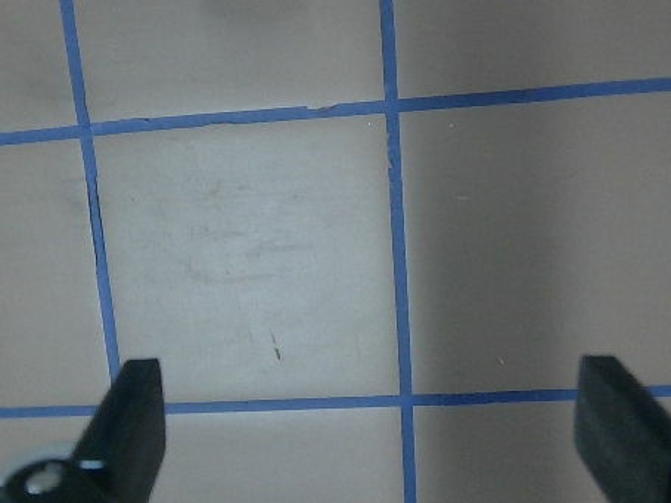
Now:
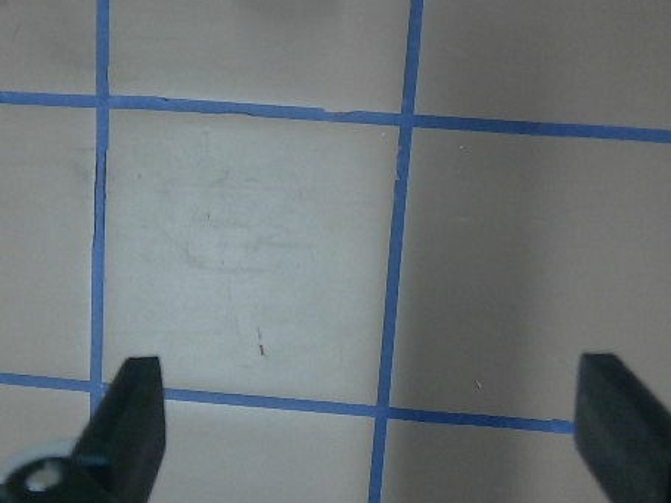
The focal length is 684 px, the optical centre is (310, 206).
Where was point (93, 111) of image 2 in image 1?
[77, 141]
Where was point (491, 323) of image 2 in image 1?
[505, 299]
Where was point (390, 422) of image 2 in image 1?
[416, 409]
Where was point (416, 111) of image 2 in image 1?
[400, 95]
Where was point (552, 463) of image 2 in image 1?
hidden
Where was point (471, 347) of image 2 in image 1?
[488, 325]
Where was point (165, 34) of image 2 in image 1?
[136, 54]
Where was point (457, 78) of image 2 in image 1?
[437, 56]
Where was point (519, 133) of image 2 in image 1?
[508, 103]
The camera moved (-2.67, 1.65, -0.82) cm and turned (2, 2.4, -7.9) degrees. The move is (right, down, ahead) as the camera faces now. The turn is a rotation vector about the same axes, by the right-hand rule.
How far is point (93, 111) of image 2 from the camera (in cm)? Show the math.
Same point in image 1: (77, 141)
Lens distortion: small
Corrected for the turn = (77, 141) rotated by (-2, -2.4, 7.9) degrees = (55, 130)
Parallax in x = 55 - 93 = -38 px
Pixels from centre = 55 - 310 = -255 px
Depth = (focal length · move right - pixels from centre · move ahead) / parallax = (684 · (-2.67) - (-255) · (-0.82)) / (-38) = (-1826.28 - 209.1) / (-38) = -2035.38 / (-38) = 53.6 cm
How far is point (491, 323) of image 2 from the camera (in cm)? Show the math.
Same point in image 1: (505, 299)
Lens distortion: small
Corrected for the turn = (505, 299) rotated by (-2, -2.4, 7.9) degrees = (459, 346)
Parallax in x = 459 - 491 = -32 px
Pixels from centre = 459 - 310 = 149 px
Depth = (focal length · move right - pixels from centre · move ahead) / parallax = (684 · (-2.67) - 149 · (-0.82)) / (-32) = (-1826.28 - (-122.18)) / (-32) = -1704.1 / (-32) = 53.3 cm
